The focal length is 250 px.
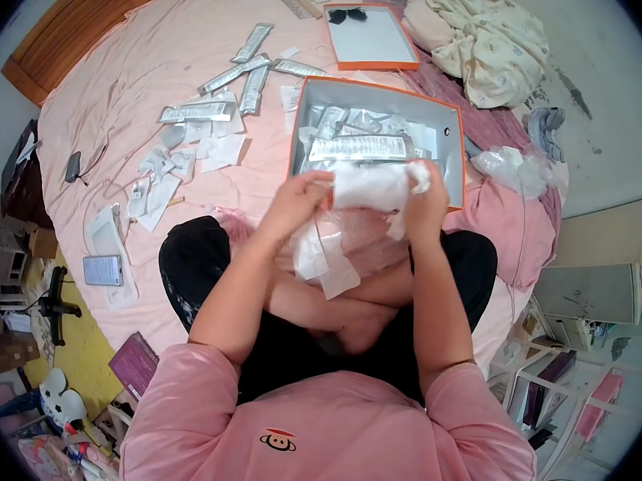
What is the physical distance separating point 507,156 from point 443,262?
1.229 feet

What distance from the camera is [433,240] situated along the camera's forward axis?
287mm

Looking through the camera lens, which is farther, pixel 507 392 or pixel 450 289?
pixel 507 392

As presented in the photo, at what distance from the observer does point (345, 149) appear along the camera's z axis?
0.427 meters

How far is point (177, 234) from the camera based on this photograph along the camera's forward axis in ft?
1.104

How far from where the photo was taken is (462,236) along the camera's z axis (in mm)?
394

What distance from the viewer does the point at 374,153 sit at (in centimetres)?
42.9

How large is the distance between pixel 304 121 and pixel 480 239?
43.8 cm

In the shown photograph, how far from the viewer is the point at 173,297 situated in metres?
0.329

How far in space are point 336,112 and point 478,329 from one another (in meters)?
0.592

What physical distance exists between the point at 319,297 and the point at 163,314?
346 mm

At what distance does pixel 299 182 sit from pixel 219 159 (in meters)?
0.276

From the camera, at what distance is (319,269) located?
462mm

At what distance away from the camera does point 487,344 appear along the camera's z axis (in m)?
0.462

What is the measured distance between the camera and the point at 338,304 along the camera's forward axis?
41.4 centimetres

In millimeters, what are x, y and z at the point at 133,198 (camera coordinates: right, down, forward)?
(-444, -95, 452)

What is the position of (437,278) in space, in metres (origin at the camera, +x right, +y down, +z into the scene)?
(0.146, 0.049, 0.284)

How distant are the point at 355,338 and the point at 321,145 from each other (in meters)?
0.351

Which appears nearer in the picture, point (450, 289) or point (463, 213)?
point (450, 289)

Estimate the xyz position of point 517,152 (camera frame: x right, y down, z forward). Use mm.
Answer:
(485, -212, 434)

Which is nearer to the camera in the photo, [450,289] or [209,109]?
[450,289]
